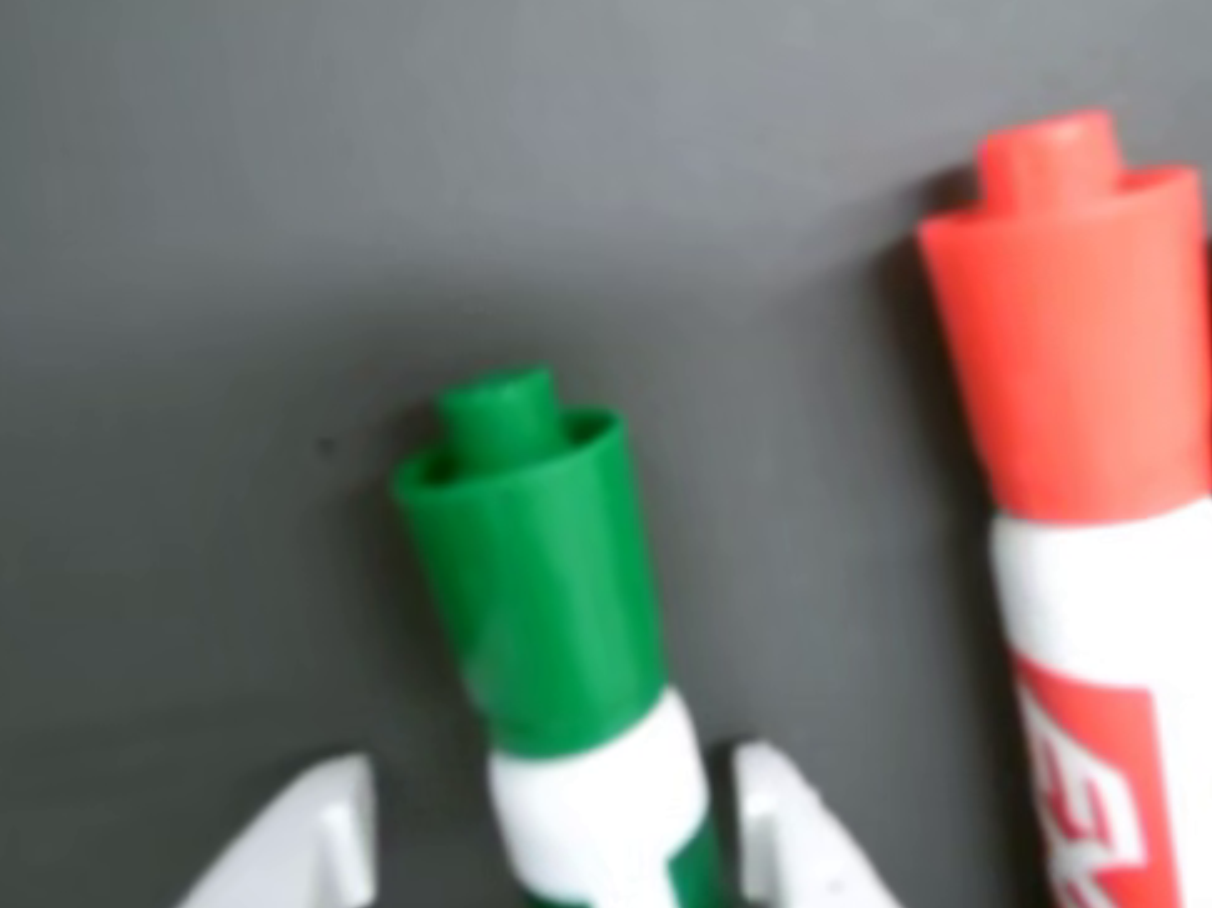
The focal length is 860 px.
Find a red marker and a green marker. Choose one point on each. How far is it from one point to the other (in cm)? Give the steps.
Red marker: at (1071, 280), depth ≈ 5.9 cm
Green marker: at (522, 507), depth ≈ 6.5 cm
Gap across the image ≈ 4.2 cm
Depth gap = 6.5 − 5.9 = 0.6 cm
Total distance = √(gap across the image² + depth gap²) = √(4.2² + 0.6²) = 4.2 cm
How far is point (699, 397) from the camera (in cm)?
7.9
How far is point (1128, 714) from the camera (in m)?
0.066
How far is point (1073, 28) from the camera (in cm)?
7.0
